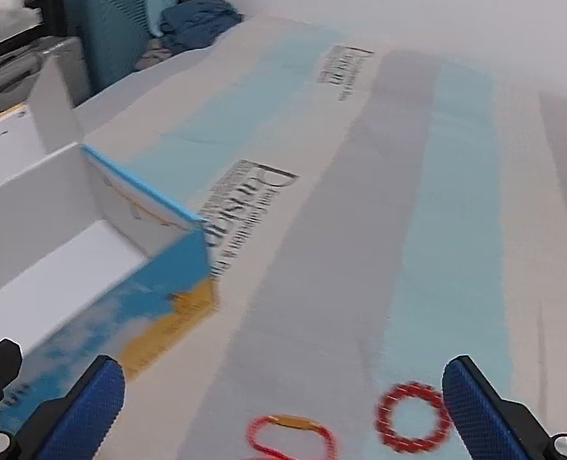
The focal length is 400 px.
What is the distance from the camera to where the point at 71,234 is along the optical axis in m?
0.468

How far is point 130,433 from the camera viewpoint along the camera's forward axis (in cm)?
29.7

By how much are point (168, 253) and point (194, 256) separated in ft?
0.107

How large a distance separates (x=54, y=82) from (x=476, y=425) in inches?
21.06

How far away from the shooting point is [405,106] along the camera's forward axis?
2.669 ft

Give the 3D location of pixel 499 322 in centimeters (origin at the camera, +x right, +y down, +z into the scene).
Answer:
(25.6, 10.6, 40.8)

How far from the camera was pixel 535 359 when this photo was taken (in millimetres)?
367

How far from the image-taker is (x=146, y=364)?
1.132ft

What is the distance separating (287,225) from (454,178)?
1.044 ft

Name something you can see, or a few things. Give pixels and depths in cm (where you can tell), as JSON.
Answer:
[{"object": "bed", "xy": [469, 192], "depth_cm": 60.1}, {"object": "red bead ring", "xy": [412, 418]}]

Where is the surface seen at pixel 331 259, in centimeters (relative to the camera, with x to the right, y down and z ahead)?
(5.8, 3.5, 47.4)

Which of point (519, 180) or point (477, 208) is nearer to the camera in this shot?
point (477, 208)

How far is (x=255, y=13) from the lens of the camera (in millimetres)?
1136

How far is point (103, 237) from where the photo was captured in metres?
0.473

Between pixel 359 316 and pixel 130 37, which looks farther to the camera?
pixel 130 37

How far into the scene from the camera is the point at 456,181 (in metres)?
0.619

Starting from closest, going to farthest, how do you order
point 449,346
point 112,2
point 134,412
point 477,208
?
point 134,412
point 449,346
point 477,208
point 112,2

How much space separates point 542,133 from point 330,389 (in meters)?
0.807
